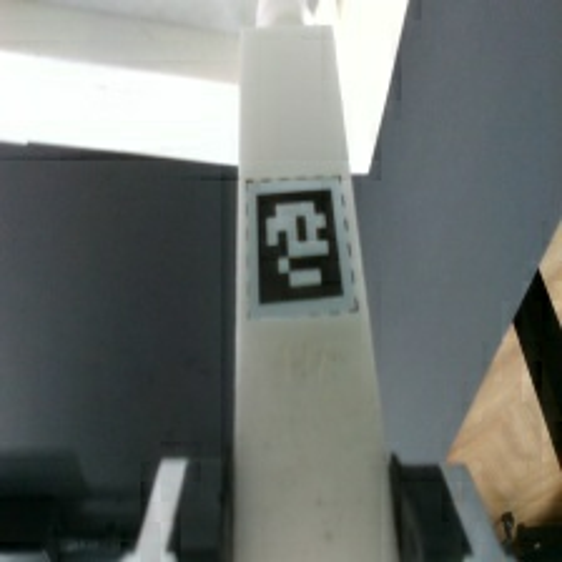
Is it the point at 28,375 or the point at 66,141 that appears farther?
the point at 28,375

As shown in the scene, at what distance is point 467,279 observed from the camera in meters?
0.30

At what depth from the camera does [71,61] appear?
0.587ft

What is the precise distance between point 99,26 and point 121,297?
0.12m

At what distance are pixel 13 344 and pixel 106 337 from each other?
0.07 m

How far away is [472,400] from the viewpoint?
379 mm

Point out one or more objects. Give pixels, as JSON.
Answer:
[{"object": "leg", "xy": [307, 277]}]

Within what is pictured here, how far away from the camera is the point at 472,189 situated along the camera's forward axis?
0.27m

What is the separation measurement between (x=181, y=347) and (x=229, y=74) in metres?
0.15

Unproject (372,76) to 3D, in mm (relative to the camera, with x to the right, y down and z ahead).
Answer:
(43, -55, 193)

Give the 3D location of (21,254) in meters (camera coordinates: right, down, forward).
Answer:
(-0.170, -0.008, 0.256)

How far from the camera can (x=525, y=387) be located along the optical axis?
1.50 m

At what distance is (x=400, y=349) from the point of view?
0.34m

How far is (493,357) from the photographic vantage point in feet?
1.15

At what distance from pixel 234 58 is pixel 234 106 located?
0.53 inches

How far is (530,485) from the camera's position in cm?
185.7

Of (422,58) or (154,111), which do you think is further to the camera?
(422,58)

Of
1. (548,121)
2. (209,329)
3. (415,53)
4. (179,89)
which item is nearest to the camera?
(179,89)
